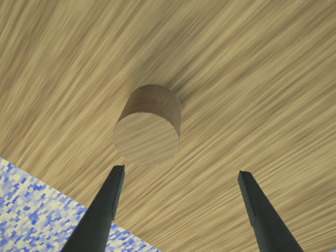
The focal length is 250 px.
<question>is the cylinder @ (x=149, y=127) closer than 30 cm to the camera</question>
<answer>yes</answer>
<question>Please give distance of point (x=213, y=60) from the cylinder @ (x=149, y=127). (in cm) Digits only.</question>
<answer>8.0</answer>
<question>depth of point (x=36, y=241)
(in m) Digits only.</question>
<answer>1.877</answer>
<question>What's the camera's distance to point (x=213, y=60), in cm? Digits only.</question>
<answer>21.5</answer>
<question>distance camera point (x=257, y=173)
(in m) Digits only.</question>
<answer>0.278</answer>
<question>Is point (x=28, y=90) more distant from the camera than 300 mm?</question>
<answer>no</answer>
